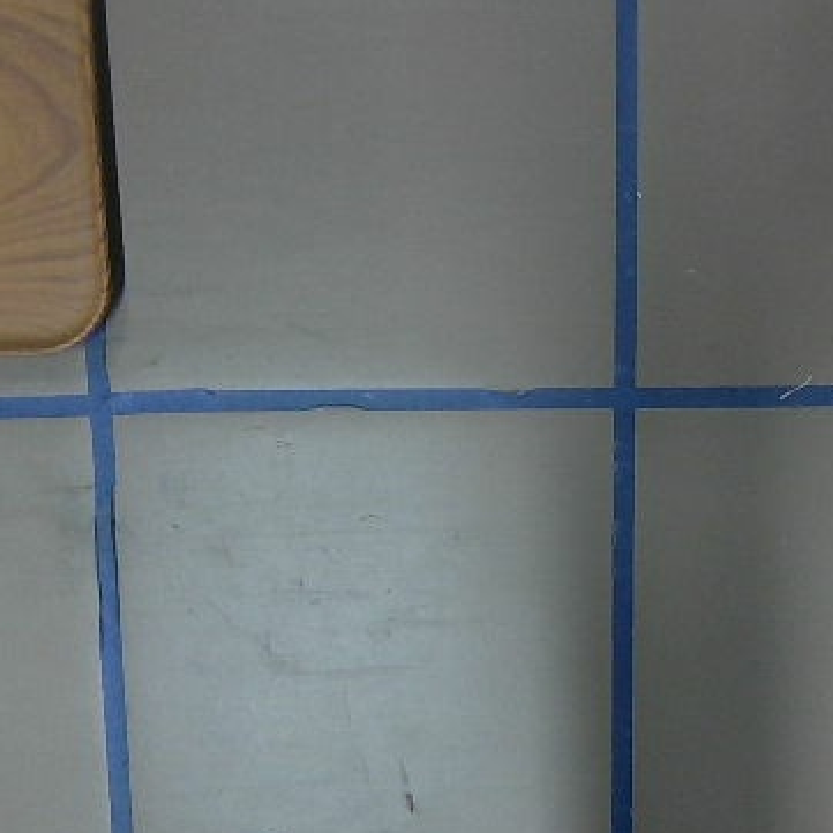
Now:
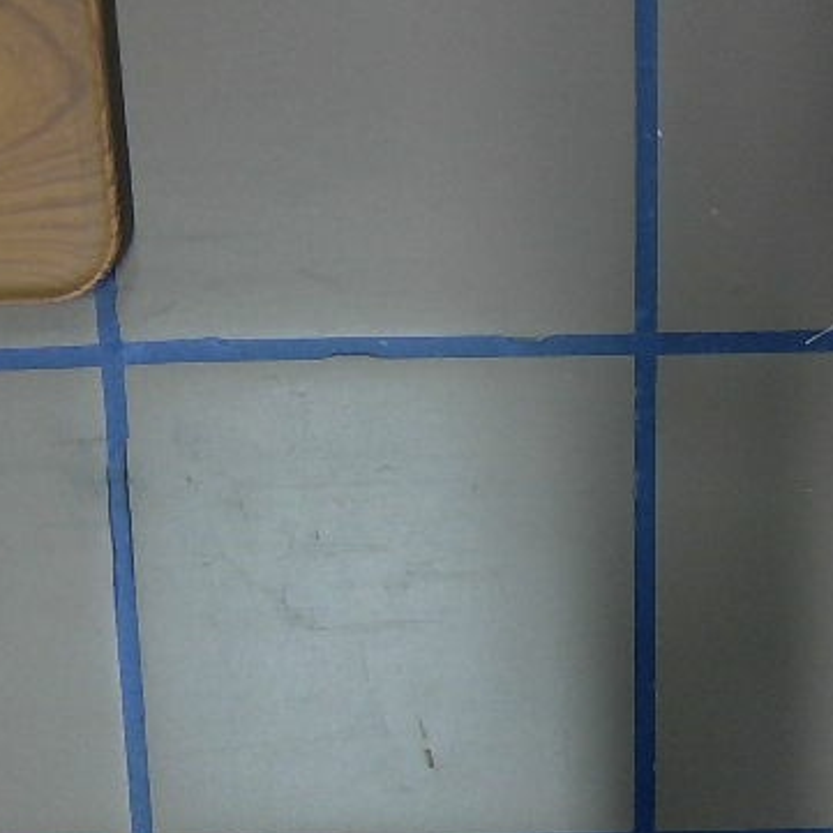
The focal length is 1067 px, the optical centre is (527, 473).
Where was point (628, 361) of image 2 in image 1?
[608, 414]
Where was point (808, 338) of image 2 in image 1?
[783, 393]
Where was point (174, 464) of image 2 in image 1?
[160, 512]
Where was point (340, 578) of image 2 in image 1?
[323, 624]
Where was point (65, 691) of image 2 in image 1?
[49, 735]
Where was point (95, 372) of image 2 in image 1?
[84, 422]
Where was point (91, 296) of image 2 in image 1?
[80, 347]
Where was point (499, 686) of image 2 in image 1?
[480, 731]
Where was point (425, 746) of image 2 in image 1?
[406, 791]
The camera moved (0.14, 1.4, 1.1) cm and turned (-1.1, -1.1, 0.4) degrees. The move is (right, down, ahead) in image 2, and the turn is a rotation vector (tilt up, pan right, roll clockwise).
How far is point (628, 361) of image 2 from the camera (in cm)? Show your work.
In image 1: (608, 414)
Lens distortion: small
Without the rotation = (608, 414) rotated by (1.1, 1.1, -0.4) degrees = (628, 393)
Parallax in y = 393 - 361 = 32 px
Pixels from centre = 393 - 473 = -80 px
Depth = (focal length × move down - pixels from centre × move ahead) / parallax = (1067 × 1.4 - (-80) × 1.1) / 32 = (1493.8 - (-88)) / 32 = 1581.8 / 32 = 49.4 cm
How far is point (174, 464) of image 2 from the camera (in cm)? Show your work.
In image 1: (160, 512)
Lens distortion: small
Without the rotation = (160, 512) rotated by (1.1, 1.1, -0.4) degrees = (183, 494)
Parallax in y = 494 - 464 = 30 px
Pixels from centre = 494 - 473 = 21 px
Depth = (focal length × move down - pixels from centre × move ahead) / parallax = (1067 × 1.4 - 21 × 1.1) / 30 = (1493.8 - 23.1) / 30 = 1470.7 / 30 = 49.0 cm
